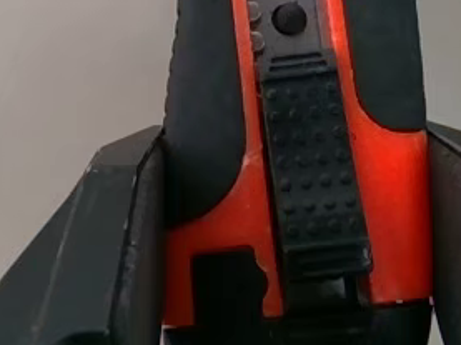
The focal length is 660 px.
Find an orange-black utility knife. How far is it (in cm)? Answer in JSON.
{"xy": [300, 254], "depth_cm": 8.5}
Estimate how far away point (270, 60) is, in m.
0.093
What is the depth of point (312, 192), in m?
0.086
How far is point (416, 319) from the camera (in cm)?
8.6
